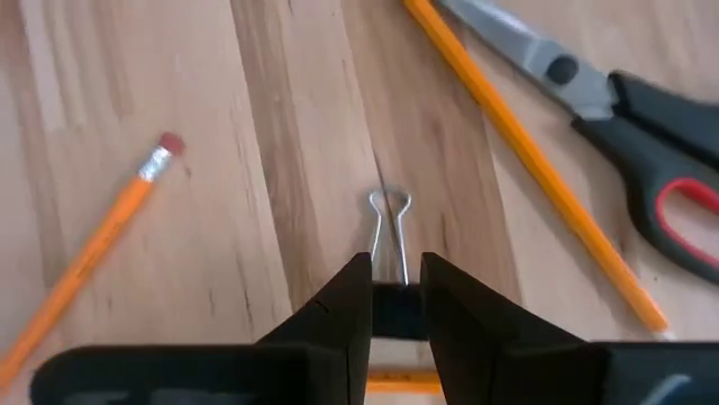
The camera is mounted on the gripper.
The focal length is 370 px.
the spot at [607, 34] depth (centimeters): 13.5
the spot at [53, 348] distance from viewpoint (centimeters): 14.5
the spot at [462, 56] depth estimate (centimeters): 13.3
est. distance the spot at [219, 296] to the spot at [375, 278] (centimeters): 6.1
